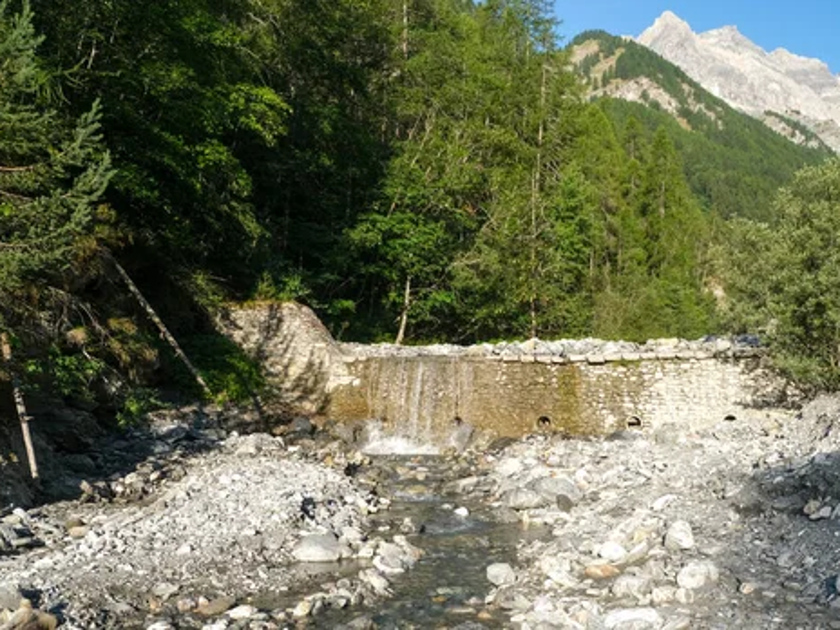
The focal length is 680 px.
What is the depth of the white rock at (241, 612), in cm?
716.0
